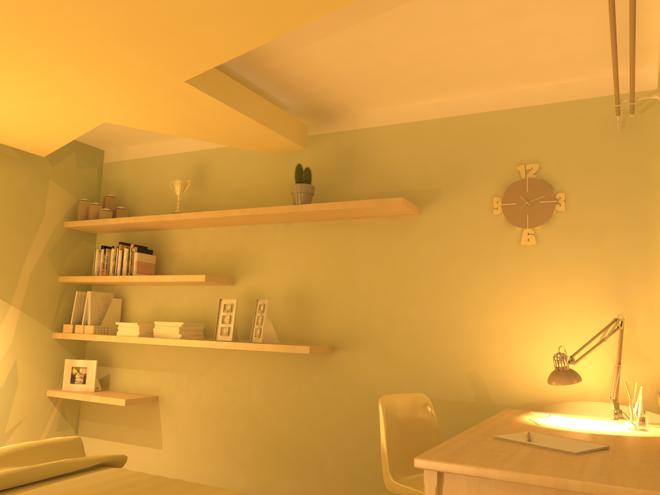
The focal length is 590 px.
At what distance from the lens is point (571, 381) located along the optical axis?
95.2 inches

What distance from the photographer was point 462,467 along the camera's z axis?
5.22ft

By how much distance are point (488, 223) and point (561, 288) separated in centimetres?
50

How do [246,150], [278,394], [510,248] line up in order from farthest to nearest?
[246,150] → [278,394] → [510,248]

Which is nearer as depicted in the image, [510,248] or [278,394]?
[510,248]

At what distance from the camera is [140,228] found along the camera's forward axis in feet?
13.7

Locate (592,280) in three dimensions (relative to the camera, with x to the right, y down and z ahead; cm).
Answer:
(129, 16, 289)

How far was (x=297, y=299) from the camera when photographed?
3.63 metres

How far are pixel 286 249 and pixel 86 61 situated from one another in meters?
1.66

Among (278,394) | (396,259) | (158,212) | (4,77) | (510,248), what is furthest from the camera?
(158,212)

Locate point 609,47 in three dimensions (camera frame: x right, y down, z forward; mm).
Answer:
(1280, -917, 2688)

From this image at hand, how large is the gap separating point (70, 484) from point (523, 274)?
2.30 metres

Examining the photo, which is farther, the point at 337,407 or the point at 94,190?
the point at 94,190

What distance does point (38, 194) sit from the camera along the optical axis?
4.08 metres

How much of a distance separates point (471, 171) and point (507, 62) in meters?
0.62

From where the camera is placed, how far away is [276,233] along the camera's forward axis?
377 centimetres

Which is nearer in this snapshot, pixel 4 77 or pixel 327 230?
pixel 4 77

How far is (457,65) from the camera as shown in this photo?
2930 mm

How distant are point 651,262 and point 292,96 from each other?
6.79 feet

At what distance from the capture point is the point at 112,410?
165 inches

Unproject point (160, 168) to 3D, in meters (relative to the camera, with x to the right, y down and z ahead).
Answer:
(-1.25, -0.58, 4.32)

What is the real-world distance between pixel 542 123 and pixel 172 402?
2.90 metres

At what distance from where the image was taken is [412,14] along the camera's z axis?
2473 millimetres
